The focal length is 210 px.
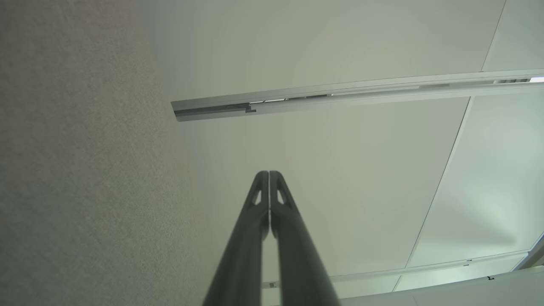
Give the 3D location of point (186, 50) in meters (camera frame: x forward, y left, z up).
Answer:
(0.565, 0.238, 0.309)

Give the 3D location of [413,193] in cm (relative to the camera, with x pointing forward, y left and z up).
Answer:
(89.4, -61.1, -13.6)

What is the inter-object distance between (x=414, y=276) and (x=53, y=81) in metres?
1.710

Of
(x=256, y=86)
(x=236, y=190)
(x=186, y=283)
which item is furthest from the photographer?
(x=236, y=190)

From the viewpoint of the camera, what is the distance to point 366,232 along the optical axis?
3.290 feet

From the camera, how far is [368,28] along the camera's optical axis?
567 mm

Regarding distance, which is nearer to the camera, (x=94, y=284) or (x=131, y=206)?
(x=94, y=284)

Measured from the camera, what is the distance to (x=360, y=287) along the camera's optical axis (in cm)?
125.4

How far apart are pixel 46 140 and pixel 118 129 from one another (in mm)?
71

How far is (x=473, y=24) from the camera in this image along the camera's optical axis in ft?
1.880

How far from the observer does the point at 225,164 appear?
2.513 feet

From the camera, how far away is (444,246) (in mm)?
1135

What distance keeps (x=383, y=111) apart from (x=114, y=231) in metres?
0.776

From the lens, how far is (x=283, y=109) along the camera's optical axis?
0.679m

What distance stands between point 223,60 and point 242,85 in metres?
0.083

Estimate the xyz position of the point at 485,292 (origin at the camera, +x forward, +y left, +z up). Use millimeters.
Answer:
(1280, -1403, -866)

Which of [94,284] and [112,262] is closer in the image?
[94,284]

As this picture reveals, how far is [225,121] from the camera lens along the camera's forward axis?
2.264ft

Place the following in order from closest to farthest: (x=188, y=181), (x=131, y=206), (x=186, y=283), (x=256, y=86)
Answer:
(x=131, y=206) → (x=186, y=283) → (x=188, y=181) → (x=256, y=86)

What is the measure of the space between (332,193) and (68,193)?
32.75 inches

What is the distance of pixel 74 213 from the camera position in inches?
5.58

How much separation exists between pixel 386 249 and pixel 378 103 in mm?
802

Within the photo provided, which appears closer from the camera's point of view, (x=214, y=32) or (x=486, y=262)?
(x=214, y=32)
